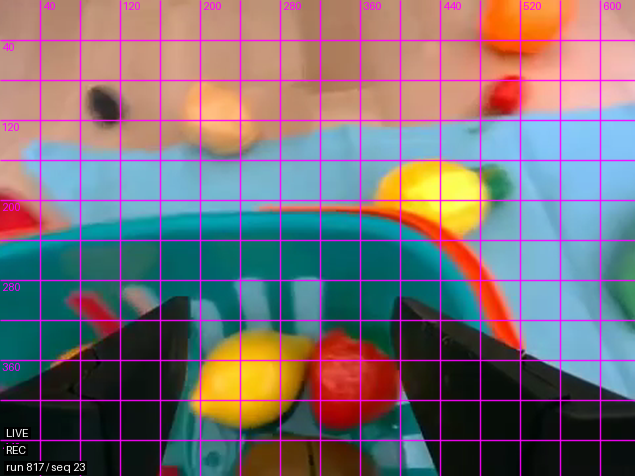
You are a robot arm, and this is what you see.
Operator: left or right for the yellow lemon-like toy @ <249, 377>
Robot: left
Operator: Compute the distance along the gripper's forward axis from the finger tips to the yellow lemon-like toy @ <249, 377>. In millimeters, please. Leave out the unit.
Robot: 62
